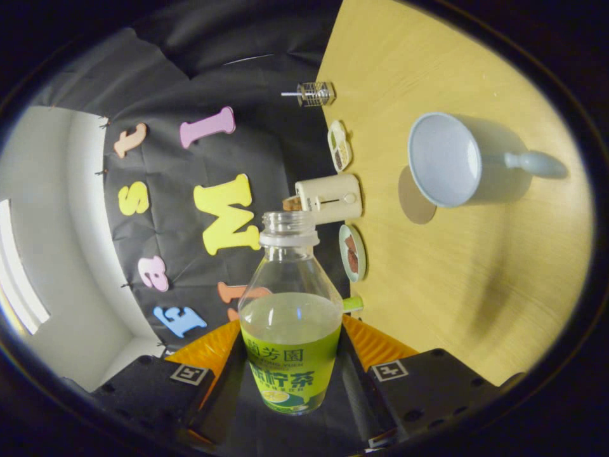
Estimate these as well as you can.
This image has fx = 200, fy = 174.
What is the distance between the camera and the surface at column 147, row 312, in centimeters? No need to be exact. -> about 99 cm
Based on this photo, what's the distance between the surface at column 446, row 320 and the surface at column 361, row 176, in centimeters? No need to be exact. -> about 44 cm
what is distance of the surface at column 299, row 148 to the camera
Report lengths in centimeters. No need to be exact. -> about 76 cm
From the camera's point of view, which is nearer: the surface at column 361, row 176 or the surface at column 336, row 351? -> the surface at column 336, row 351
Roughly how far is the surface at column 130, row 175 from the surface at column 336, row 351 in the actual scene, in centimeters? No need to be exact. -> about 130 cm
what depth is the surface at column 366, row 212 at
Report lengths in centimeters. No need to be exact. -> about 56 cm
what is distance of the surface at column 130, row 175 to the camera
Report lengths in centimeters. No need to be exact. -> about 80 cm
